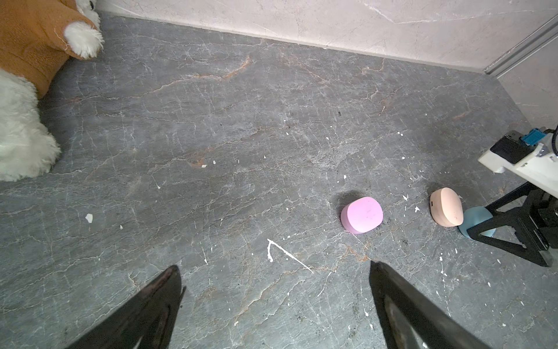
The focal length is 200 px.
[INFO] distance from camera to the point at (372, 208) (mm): 277
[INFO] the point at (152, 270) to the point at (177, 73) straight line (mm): 270
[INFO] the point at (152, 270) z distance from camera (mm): 209
